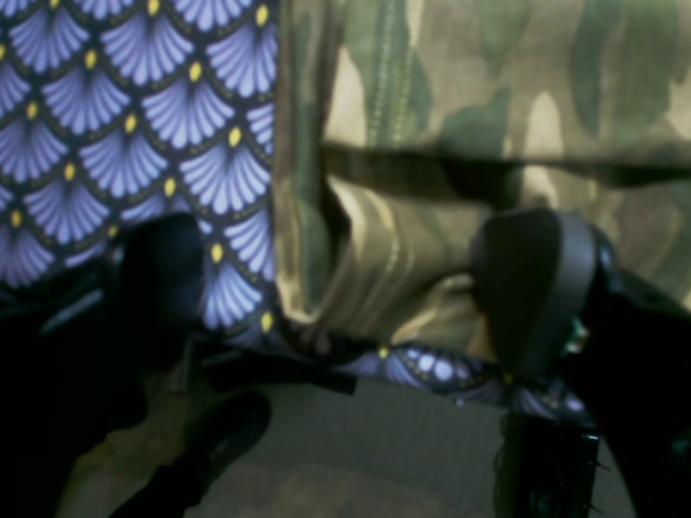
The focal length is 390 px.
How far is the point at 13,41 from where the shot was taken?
0.141 metres

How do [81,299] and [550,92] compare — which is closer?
[81,299]

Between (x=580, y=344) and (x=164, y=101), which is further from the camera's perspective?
(x=164, y=101)

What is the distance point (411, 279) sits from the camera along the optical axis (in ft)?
0.382

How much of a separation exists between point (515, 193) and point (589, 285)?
54mm

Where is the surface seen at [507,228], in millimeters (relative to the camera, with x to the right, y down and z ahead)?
(35, -7, 84)

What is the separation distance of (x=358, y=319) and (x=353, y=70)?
73mm

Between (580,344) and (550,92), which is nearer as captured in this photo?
(580,344)

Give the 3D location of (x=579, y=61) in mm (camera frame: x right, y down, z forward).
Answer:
(68, -57, 113)

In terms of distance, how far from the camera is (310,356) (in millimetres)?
127

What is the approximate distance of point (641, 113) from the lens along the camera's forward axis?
0.112m

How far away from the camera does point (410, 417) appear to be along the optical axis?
0.765 metres

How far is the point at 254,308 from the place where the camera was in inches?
5.10

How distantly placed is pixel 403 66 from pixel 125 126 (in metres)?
0.096

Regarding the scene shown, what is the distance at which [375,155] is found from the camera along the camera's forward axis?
11.8 cm

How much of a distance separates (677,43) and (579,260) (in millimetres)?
92

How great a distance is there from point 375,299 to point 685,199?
0.310 feet

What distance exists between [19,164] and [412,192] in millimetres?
141

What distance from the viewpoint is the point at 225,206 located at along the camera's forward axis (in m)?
0.131

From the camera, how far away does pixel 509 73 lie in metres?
0.114

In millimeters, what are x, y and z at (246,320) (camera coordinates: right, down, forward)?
(-33, 21, 130)
